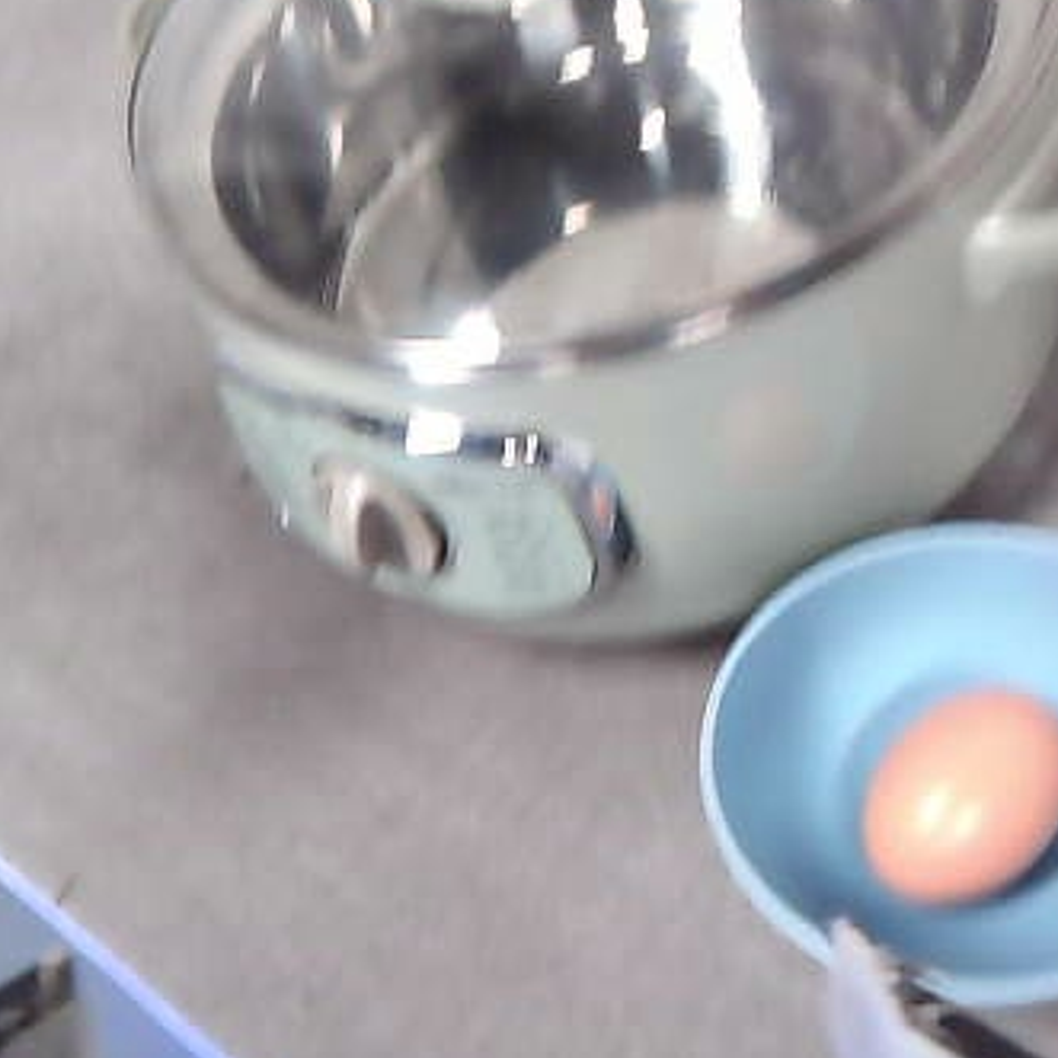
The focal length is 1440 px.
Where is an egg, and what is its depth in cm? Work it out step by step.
Position in the image: (966, 800)
Edges: (883, 883), (1053, 714)
Apparent size = sqrt((1053 - 883)^2 + (883 - 714)^2) = 240 px
Physical size ≈ 5.8 cm
Depth = focal length * physical size / apparent size = 1440 * 5.8 / 240 = 34.8 cm
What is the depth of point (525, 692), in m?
0.437
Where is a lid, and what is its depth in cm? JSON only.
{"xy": [426, 161], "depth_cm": 47.5}
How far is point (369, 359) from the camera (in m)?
0.336
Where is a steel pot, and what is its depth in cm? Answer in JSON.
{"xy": [624, 279], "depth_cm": 48.7}
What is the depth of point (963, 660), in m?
0.382
